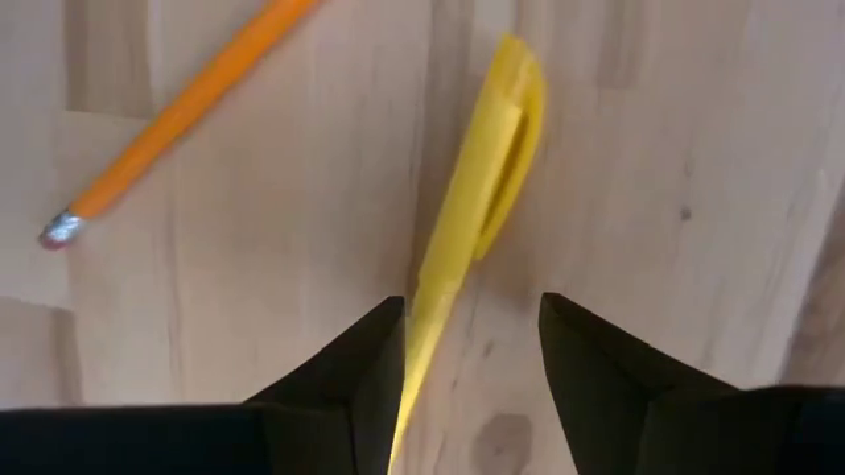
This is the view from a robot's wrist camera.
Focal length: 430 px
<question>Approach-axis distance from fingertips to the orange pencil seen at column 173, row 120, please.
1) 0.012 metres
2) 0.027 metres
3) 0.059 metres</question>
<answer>2</answer>
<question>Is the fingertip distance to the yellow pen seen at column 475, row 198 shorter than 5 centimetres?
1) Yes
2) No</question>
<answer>1</answer>
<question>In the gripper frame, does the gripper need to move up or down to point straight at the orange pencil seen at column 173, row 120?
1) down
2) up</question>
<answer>2</answer>
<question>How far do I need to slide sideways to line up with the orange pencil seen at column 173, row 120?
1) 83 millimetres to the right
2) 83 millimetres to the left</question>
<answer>2</answer>
